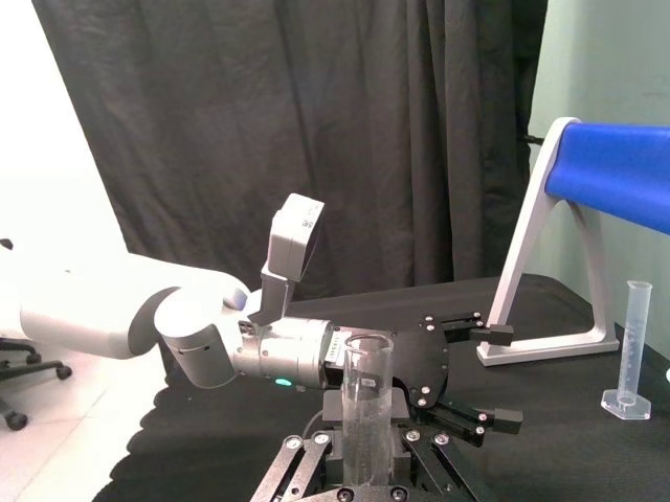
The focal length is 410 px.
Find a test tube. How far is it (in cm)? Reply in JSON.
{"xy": [369, 365], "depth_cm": 14.1}
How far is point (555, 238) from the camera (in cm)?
119.8
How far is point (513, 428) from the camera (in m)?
0.279
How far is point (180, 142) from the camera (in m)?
1.143
